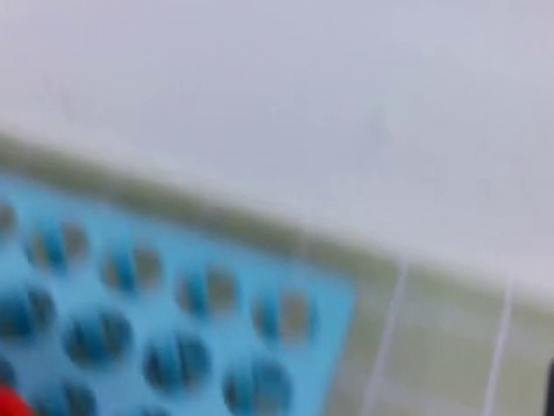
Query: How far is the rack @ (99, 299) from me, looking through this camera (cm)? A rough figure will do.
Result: 47cm
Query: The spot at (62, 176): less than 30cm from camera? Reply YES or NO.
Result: NO
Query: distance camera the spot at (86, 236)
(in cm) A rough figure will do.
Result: 50cm
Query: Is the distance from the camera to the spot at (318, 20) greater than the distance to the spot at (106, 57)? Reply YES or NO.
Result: NO
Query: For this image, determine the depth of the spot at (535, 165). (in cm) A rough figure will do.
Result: 45cm
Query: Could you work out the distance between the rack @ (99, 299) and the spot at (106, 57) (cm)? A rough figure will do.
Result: 11cm
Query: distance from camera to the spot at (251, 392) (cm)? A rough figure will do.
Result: 46cm
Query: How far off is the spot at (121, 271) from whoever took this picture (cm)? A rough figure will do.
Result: 49cm
